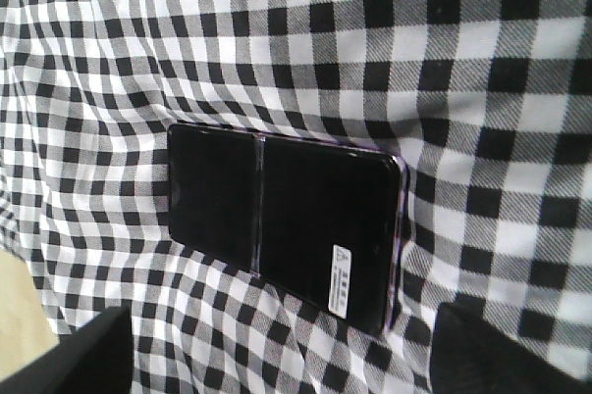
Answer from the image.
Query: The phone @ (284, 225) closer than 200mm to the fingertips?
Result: yes
